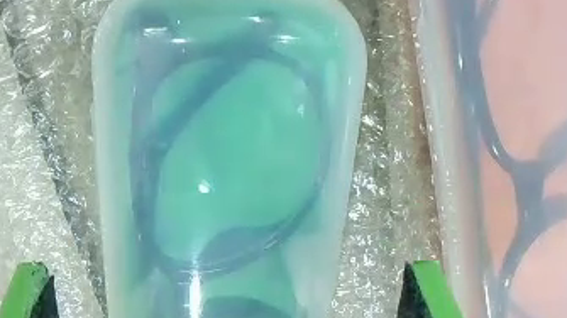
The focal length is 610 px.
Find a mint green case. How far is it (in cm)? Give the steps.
Location: (229, 215)
Endpoints: (100, 230), (342, 230)
Span in the image = 342 − 100 = 242 px
True span ≈ 6.4 cm
Depth = focal length × true span ÷ span in the image = 610 × 6.4 ÷ 242 = 16.1 cm
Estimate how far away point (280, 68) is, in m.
0.138
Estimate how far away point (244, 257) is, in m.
0.153
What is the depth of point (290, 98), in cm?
14.1
